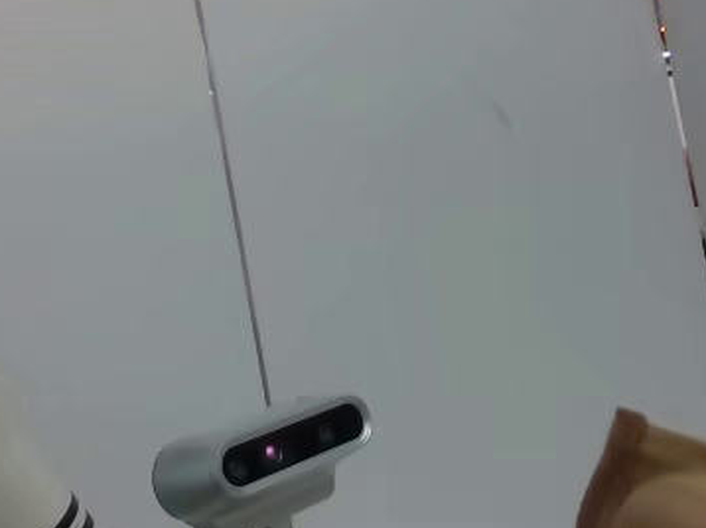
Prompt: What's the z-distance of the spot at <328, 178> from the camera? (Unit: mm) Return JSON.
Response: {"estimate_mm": 932}

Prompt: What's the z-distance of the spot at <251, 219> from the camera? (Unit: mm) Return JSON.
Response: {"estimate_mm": 914}

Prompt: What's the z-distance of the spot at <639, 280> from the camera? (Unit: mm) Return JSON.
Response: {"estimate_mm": 997}

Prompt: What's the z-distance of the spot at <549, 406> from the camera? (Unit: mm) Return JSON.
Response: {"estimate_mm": 969}

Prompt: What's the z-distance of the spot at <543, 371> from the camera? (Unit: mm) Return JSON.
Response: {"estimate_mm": 969}

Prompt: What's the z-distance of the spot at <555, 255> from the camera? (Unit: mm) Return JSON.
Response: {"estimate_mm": 979}

